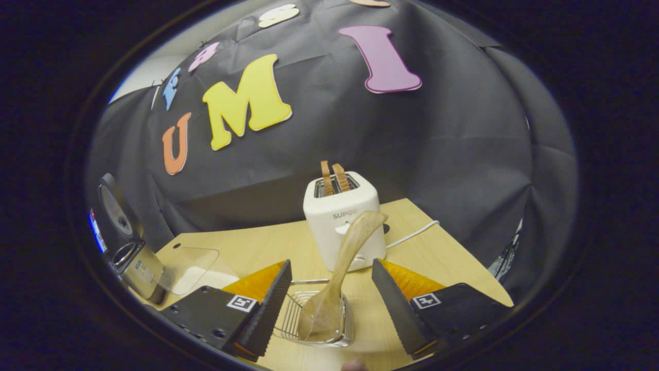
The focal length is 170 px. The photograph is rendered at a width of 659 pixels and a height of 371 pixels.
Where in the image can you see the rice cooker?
(131, 257)

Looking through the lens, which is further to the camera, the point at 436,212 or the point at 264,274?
the point at 436,212

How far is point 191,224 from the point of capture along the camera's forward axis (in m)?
0.70

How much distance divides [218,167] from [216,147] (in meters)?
0.08

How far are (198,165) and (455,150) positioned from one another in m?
0.90

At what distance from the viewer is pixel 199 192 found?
579mm

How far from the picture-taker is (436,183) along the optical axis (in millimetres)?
425

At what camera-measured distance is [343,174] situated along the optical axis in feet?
1.02

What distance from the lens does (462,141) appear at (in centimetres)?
33.2

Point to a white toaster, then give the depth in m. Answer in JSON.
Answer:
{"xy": [342, 216], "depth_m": 0.242}

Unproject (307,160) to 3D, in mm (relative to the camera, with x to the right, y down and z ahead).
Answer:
(-53, -127, 452)

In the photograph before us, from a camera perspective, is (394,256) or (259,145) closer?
(394,256)

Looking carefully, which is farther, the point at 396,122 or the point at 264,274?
the point at 396,122

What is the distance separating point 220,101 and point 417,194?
771 millimetres

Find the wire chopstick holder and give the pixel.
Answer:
[293,322]

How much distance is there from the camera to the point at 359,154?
425 mm

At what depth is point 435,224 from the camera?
0.34m

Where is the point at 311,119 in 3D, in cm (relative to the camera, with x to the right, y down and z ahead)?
(-3.9, -23.8, 39.2)

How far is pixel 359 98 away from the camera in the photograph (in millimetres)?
339

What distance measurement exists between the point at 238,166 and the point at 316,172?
0.893 ft

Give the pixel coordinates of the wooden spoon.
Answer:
[350, 252]
